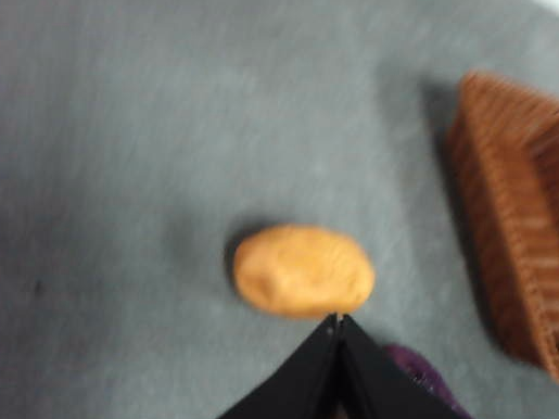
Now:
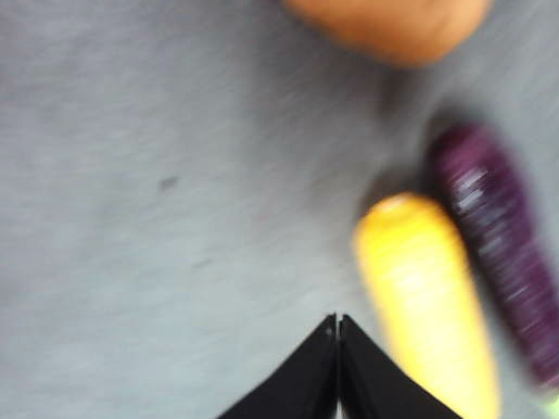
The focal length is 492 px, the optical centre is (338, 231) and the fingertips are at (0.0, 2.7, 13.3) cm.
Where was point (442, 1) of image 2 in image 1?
[356, 286]
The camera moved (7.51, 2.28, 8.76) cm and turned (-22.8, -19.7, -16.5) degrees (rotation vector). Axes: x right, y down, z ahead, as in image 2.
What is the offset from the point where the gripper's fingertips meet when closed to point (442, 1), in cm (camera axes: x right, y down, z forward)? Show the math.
Same point in image 1: (356, 286)
Lens distortion: small
Without the rotation = (356, 286) rotated by (22.8, 19.7, 16.5) degrees = (550, 114)
Shift in y = 114 - 1 = 113 px
Pixels from centre = 114 - 231 = -117 px
Depth = (focal length · move down - pixels from centre · move ahead) / shift = (492 · 2.28 - (-117) · 8.76) / 113 = (1121.76 - (-1024.92)) / 113 = 2146.68 / 113 = 19.0 cm
Right of the camera = (x - centre x) · depth / focal length = (442 - 338) · 19.0 / 492 = 4.0 cm
Down from the camera = (y - centre y) · depth / focal length = (1 - 231) · 19.0 / 492 = -8.9 cm
From the fingertips = (right, down, depth) - fingertips = (4.0, -8.9, 19.0) - (0.0, 2.7, 13.3) = (4.0, -11.6, 5.7) cm
Between the fingers? no
